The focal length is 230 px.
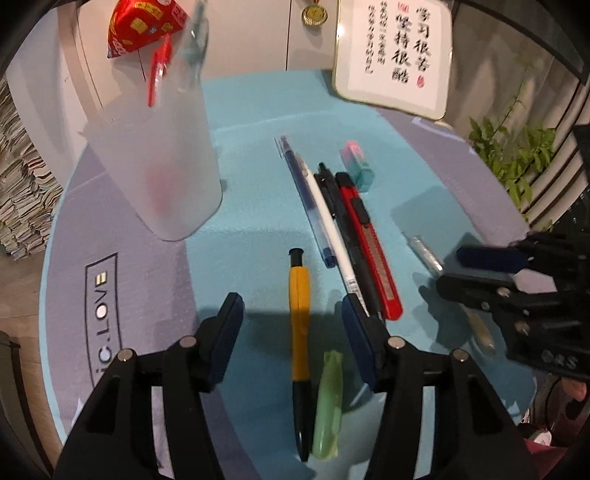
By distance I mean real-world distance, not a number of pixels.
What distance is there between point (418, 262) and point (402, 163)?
0.116 metres

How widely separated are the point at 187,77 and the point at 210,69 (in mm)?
512

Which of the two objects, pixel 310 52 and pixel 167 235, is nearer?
pixel 167 235

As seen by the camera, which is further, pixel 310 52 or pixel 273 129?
pixel 310 52

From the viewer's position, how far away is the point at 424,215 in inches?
7.01

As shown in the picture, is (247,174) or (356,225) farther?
(247,174)

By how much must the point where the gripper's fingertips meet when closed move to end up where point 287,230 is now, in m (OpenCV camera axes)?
(-0.006, -0.042, 0.029)

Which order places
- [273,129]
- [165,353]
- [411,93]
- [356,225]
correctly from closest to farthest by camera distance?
[165,353], [356,225], [273,129], [411,93]

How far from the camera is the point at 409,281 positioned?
0.145 metres

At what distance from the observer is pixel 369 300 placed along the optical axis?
0.436 feet

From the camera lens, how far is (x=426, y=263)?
15.2 cm

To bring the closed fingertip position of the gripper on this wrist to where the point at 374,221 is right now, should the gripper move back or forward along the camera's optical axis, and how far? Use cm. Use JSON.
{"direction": "forward", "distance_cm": 3.9}

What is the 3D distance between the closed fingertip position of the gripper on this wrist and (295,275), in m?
0.015

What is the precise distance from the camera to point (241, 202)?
169 mm

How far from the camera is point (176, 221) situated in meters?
0.135

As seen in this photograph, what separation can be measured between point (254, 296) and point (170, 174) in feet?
0.285

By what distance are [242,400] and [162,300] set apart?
0.262ft

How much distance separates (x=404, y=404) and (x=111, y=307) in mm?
178

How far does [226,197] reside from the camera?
17.1 cm

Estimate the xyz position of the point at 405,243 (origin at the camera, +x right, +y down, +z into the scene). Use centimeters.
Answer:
(8.4, 0.2, 16.1)

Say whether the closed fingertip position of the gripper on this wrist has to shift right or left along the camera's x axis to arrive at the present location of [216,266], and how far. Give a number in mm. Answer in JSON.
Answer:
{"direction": "left", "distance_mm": 52}

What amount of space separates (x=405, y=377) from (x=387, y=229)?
127 millimetres

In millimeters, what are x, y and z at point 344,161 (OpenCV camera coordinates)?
(44, -74, 199)

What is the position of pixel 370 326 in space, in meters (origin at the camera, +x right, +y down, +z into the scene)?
(0.031, 0.036, 0.087)

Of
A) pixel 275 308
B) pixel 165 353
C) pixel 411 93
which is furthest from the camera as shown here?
pixel 411 93

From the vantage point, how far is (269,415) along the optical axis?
0.320 feet

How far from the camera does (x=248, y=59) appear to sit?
42.9 cm
